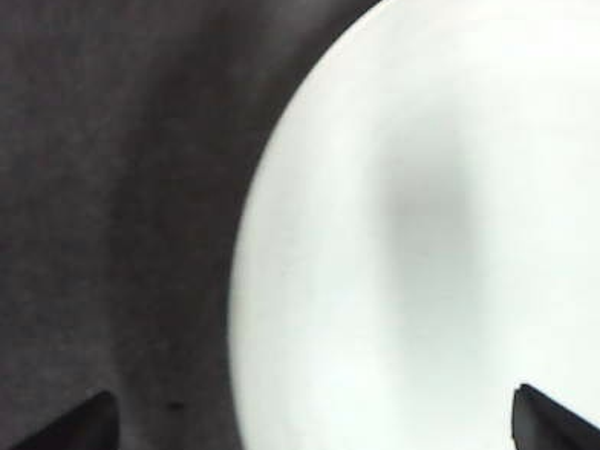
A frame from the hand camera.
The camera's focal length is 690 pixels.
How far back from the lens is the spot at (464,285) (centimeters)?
The depth is 19.2 centimeters.
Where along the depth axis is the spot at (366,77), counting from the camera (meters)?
0.177 meters or so.
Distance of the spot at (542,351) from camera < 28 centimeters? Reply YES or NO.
YES
